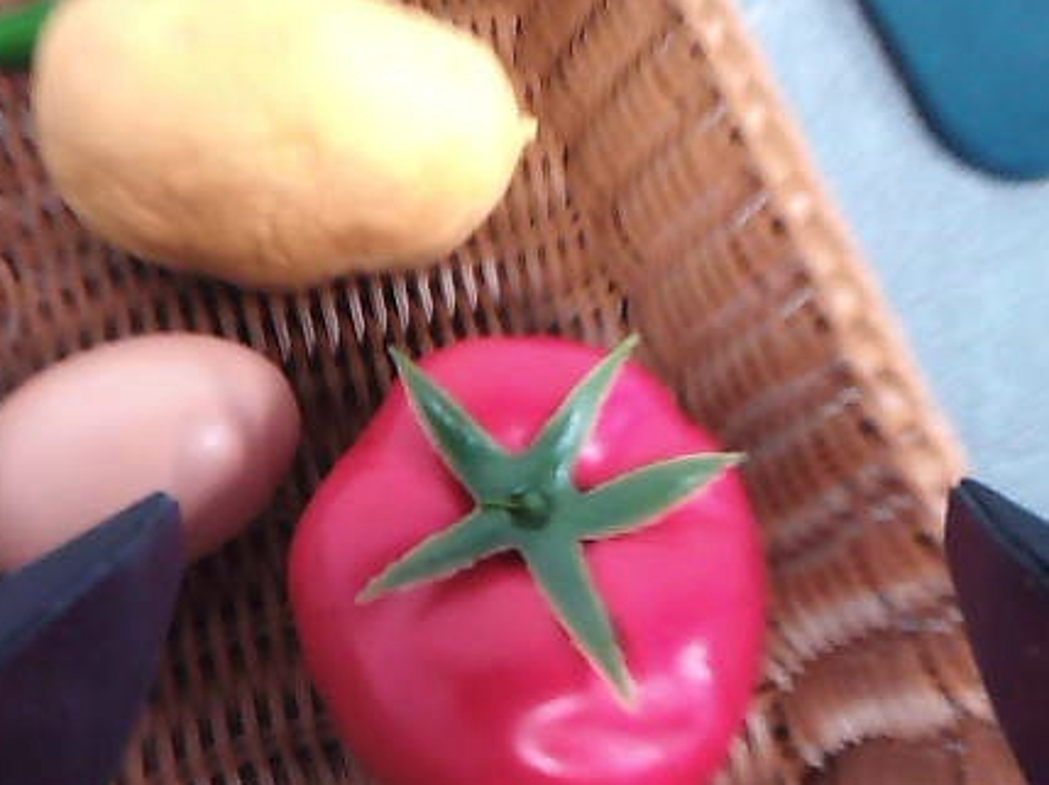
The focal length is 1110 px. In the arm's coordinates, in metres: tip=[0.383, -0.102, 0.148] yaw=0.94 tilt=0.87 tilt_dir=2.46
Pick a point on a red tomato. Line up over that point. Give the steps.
Red tomato: pixel (529, 619)
Where the gripper would land: (562, 598)
Offset right in the image ≈ -0.005 m
Offset up in the image ≈ -0.003 m
Image right, in the arm's axes = (cos(yaw), sin(yaw)) = (cos(0.94), sin(0.94)) = (0.590, 0.808)
Image up, in the arm's axes = (-sin(yaw), cos(yaw)) = (-0.808, 0.590)
Move = offset right * image right + offset up * image up = -0.005 * (0.590, 0.808) + (-0.003) * (-0.808, 0.590) = (-0.001, -0.006) m
New position = tip + move = (0.383, -0.102) + (-0.001, -0.006) = (0.382, -0.108) m
Length of the move = sqrt((-0.001)^2 + (-0.006)^2) = 0.006 m
Already lined up (within 0.02 m)? 0.006 < 0.02, so yes
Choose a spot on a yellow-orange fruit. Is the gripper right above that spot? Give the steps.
Yellow-orange fruit: pixel (272, 116)
Where the gripper would land: (562, 598)
Offset right in the image ≈ -0.053 m
Offset up in the image ≈ 0.088 m
Image right, in the arm's axes = (cos(yaw), sin(yaw)) = (cos(0.94), sin(0.94)) = (0.590, 0.808)
Image up, in the arm's axes = (-sin(yaw), cos(yaw)) = (-0.808, 0.590)
Move = offset right * image right + offset up * image up = -0.053 * (0.590, 0.808) + 0.088 * (-0.808, 0.590) = (-0.102, 0.009) m
New position = tip + move = (0.383, -0.102) + (-0.102, 0.009) = (0.281, -0.093) m
Length of the move = sqrt((-0.102)^2 + 0.009^2) = 0.102 m
Lined up (within 0.02 m)? 0.102 >= 0.02, so no
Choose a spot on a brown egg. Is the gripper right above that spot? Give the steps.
Brown egg: pixel (121, 446)
Where the gripper would land: (562, 598)
Offset right in the image ≈ -0.077 m
Offset up in the image ≈ 0.032 m
Image right, in the arm's axes = (cos(yaw), sin(yaw)) = (cos(0.94), sin(0.94)) = (0.590, 0.808)
Image up, in the arm's axes = (-sin(yaw), cos(yaw)) = (-0.808, 0.590)
Move = offset right * image right + offset up * image up = -0.077 * (0.590, 0.808) + 0.032 * (-0.808, 0.590) = (-0.071, -0.043) m
New position = tip + move = (0.383, -0.102) + (-0.071, -0.043) = (0.312, -0.145) m
Length of the move = sqrt((-0.071)^2 + (-0.043)^2) = 0.083 m
Lined up (within 0.02 m)? 0.083 >= 0.02, so no
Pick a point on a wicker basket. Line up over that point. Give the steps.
Wicker basket: pixel (749, 226)
Where the gripper would land: (562, 598)
Offset right in the image ≈ 0.038 m
Offset up in the image ≈ 0.077 m
Image right, in the arm's axes = (cos(yaw), sin(yaw)) = (cos(0.94), sin(0.94)) = (0.590, 0.808)
Image up, in the arm's axes = (-sin(yaw), cos(yaw)) = (-0.808, 0.590)
Move = offset right * image right + offset up * image up = 0.038 * (0.590, 0.808) + 0.077 * (-0.808, 0.590) = (-0.040, 0.076) m
New position = tip + move = (0.383, -0.102) + (-0.040, 0.076) = (0.343, -0.026) m
Length of the move = sqrt((-0.040)^2 + 0.076^2) = 0.086 m
Already lined up (within 0.02 m)? 0.086 >= 0.02, so no
